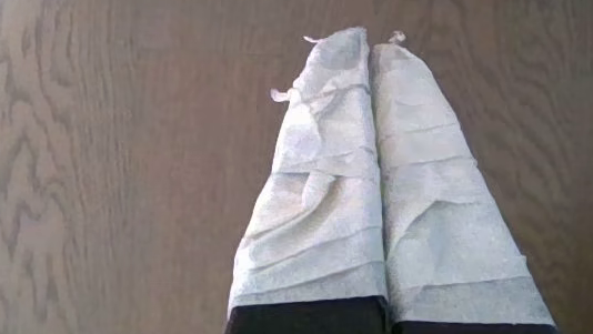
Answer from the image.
Depth to the spot at pixel (139, 140), please. (Unit: centimeters) No need to be exact. Leave out the unit.
=> 65
Quick one: depth of the spot at pixel (90, 280), in centimeters? No need to be exact. Leave out the unit.
=> 66
Compute the norm of the vector from the spot at pixel (191, 206) to the spot at pixel (140, 121). (Unit: centimeters) No need to be exact. Leave out the unit.
=> 9
Checking: how far is the spot at pixel (1, 79) from my camera right now, in centimeters? No need to be exact. Leave out the unit.
=> 65
